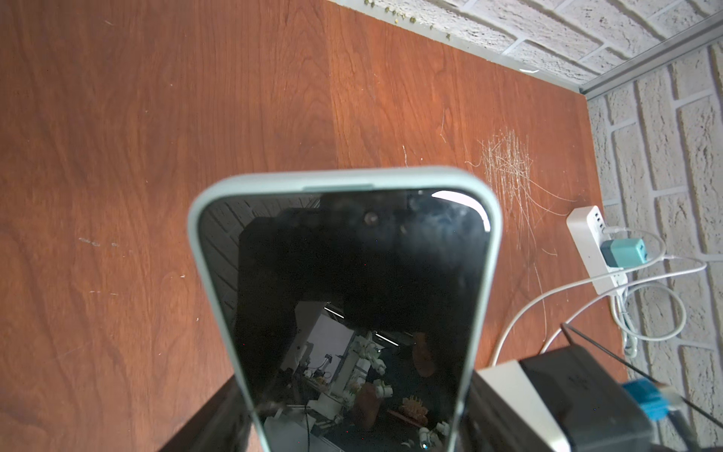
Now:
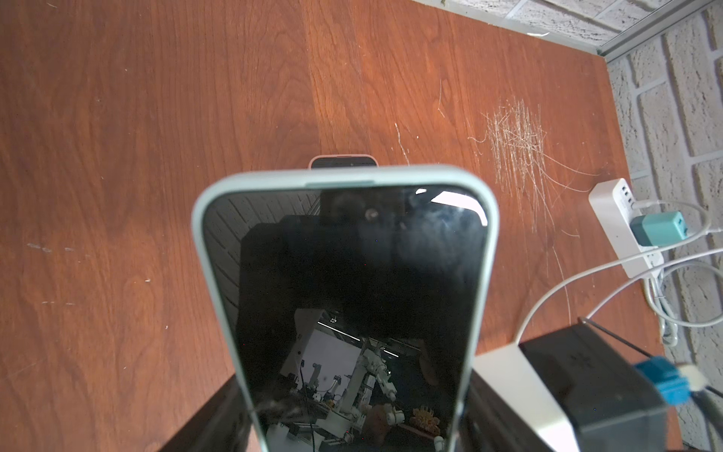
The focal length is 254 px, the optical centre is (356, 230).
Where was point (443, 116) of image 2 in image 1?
[444, 141]
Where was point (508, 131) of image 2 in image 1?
[500, 157]
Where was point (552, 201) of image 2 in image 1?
[535, 222]
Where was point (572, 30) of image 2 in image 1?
[558, 69]
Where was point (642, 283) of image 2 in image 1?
[608, 299]
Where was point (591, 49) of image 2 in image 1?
[574, 87]
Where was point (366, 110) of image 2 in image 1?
[378, 132]
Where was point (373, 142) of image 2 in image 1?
[383, 161]
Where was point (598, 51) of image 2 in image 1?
[580, 89]
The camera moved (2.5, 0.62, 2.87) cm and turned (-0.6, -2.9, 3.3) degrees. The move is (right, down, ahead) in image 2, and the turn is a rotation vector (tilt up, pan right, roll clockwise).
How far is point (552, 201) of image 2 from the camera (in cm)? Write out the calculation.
Same point in image 1: (535, 222)
Lens distortion: small
Corrected for the turn = (535, 222) rotated by (0.6, 2.9, -3.3) degrees = (554, 208)
Parallax in y = 208 − 201 = 7 px, too small to triangulate
Estimated depth ≈ 37.8 cm
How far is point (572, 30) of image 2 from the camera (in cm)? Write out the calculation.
Same point in image 1: (558, 69)
Lens distortion: small, but non-square pixels can throw off triangulation
Estimated depth ≈ 45.5 cm
